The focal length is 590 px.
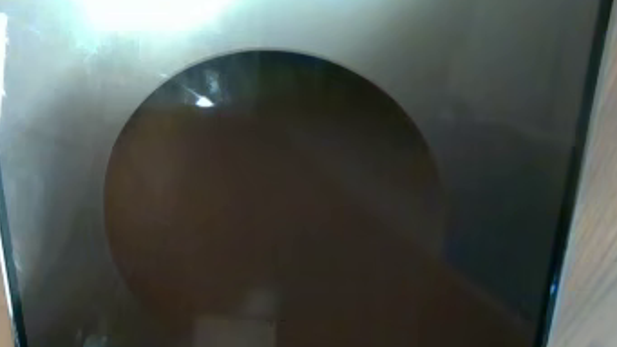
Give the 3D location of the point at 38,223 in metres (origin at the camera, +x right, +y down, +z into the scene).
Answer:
(-0.037, 0.007, 0.079)

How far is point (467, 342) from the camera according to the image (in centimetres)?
8.3

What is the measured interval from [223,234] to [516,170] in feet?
0.129

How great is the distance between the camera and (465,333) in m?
0.082

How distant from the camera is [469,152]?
7.6 centimetres

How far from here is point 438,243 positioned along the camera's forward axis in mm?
79

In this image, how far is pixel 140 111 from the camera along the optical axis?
0.244 ft

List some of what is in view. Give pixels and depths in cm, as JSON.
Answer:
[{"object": "phone", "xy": [268, 219], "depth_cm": 7.9}]

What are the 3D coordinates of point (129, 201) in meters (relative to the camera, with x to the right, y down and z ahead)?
(-0.024, 0.004, 0.078)

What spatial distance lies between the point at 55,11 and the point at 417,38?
44mm

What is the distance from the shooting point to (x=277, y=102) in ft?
0.243

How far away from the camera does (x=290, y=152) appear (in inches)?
3.00

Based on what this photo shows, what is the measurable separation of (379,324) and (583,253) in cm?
32.5

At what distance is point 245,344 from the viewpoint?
3.29 inches
